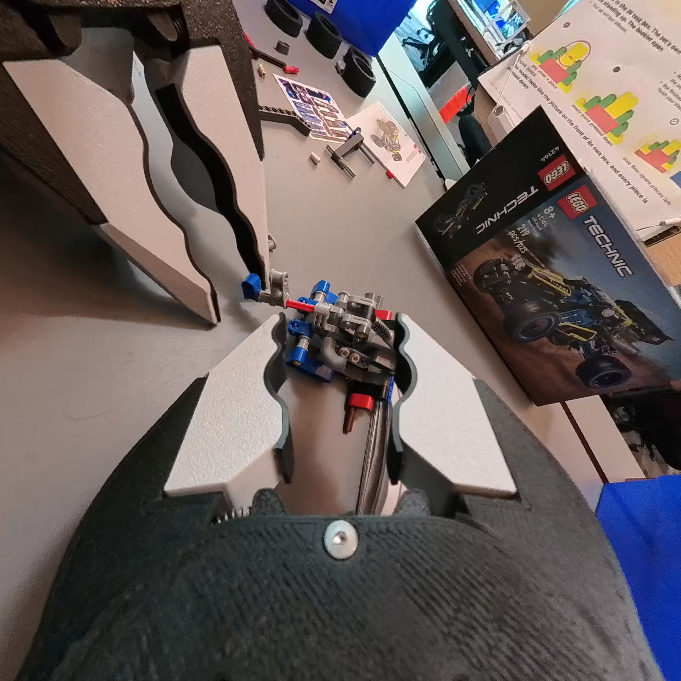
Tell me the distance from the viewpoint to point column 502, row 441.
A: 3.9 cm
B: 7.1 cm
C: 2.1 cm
B: 7.1 cm
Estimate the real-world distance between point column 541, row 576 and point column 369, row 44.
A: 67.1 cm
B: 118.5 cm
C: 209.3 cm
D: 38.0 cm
A: 67.1 cm
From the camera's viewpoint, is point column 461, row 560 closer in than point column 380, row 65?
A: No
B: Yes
B: Yes
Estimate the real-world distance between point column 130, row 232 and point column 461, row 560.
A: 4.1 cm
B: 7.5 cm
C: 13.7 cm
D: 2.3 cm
C: 13.7 cm
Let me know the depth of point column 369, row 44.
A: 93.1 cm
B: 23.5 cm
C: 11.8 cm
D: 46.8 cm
D: 46.8 cm
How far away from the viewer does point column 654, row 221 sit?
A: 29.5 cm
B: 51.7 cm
A: 29.5 cm
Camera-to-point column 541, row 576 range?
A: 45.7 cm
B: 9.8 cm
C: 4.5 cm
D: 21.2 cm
C: 4.5 cm
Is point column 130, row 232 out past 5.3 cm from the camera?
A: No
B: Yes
B: Yes
